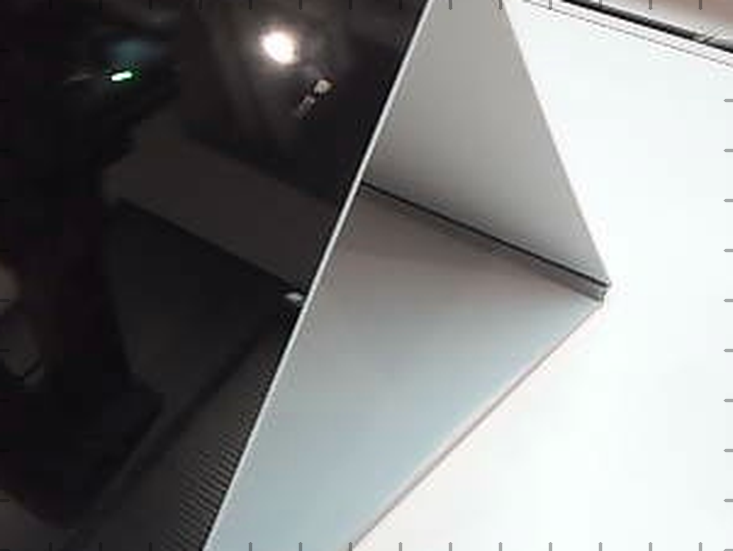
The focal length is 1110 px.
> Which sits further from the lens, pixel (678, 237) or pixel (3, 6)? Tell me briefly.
Pixel (678, 237).
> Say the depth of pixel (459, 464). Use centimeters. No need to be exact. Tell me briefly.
Roughly 33cm.
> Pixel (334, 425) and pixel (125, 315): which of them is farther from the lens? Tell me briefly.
My answer is pixel (334, 425).
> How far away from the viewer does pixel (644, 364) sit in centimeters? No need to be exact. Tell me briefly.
Its depth is about 37cm.
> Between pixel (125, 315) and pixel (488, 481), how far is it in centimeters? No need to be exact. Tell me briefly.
12cm
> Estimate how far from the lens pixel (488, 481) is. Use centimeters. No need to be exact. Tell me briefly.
Depth: 32cm.
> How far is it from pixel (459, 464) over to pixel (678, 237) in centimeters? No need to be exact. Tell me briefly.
Just about 16cm.
